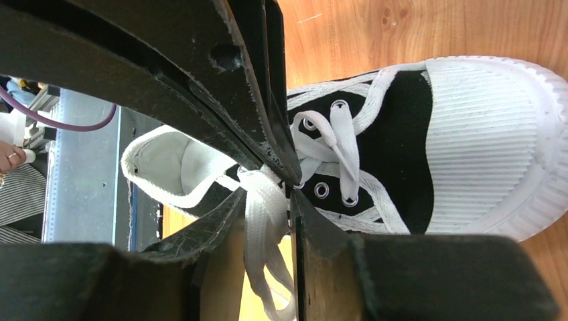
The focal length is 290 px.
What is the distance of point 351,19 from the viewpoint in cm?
19.6

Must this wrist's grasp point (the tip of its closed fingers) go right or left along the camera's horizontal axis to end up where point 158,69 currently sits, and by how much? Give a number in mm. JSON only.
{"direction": "left", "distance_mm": 25}

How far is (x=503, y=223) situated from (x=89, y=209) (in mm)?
569

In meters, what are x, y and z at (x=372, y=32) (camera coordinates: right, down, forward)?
(0.059, -0.082, 0.185)

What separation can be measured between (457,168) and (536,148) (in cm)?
2.5

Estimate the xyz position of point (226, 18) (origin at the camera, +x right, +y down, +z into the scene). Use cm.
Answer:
(-1.2, -3.0, 6.1)

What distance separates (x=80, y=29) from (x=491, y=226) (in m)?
0.14

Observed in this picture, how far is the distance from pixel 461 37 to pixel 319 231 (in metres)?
0.14

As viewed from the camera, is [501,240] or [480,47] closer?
[501,240]

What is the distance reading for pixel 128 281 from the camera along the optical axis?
4.0 cm

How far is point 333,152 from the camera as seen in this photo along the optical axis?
142 mm

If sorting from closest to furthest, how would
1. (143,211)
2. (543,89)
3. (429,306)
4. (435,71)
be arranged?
(429,306) → (543,89) → (435,71) → (143,211)

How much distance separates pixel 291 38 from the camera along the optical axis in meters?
0.23

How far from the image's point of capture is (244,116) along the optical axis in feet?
0.31

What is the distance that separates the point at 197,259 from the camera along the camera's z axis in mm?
63

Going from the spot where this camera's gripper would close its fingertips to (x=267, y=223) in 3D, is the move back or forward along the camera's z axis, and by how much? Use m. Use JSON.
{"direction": "back", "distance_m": 0.026}

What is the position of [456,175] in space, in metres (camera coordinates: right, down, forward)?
(0.069, 0.007, 0.113)

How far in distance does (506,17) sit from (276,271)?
0.17m

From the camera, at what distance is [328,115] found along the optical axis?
0.14m

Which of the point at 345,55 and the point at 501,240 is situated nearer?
the point at 501,240

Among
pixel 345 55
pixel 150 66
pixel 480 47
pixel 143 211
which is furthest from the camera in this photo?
pixel 143 211

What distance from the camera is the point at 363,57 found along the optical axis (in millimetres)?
187

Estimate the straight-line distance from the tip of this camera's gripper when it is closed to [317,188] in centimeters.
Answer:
2.5

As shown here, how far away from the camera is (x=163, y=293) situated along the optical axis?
5.1cm

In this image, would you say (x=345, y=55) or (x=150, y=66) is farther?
(x=345, y=55)

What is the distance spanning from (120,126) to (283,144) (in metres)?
0.40

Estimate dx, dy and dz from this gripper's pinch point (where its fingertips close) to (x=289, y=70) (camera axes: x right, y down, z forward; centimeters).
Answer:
(1.2, -8.8, 7.9)
